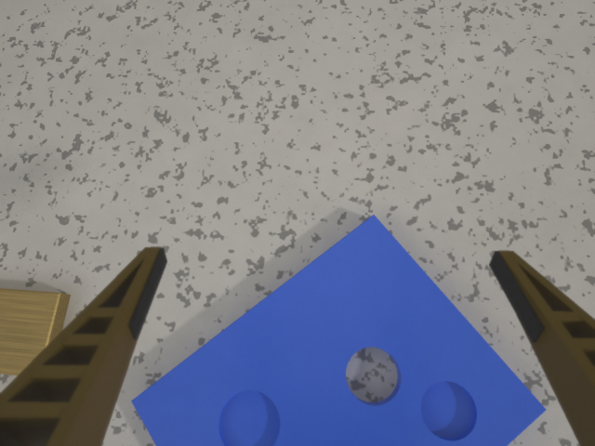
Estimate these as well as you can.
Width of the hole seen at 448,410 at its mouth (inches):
1.0
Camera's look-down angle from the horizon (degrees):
73
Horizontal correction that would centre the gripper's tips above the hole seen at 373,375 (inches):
1.8
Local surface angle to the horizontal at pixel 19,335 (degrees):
0
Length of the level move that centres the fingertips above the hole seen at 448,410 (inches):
3.1
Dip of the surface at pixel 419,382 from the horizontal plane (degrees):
0
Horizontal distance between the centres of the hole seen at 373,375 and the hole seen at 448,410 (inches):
1.5
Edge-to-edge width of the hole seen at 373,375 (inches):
1.1
